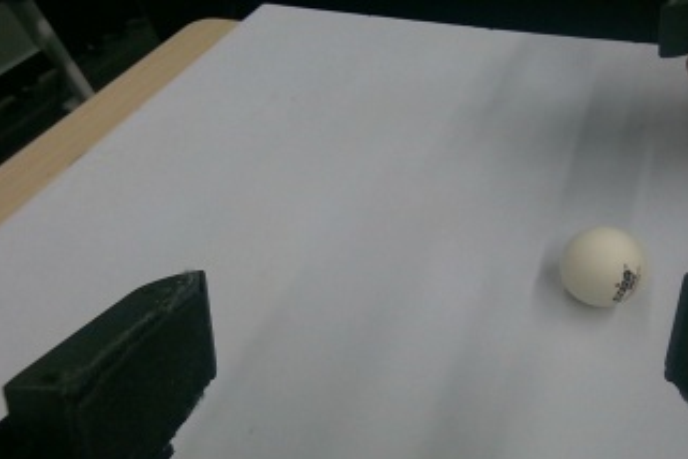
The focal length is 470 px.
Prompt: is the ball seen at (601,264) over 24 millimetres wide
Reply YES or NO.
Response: YES

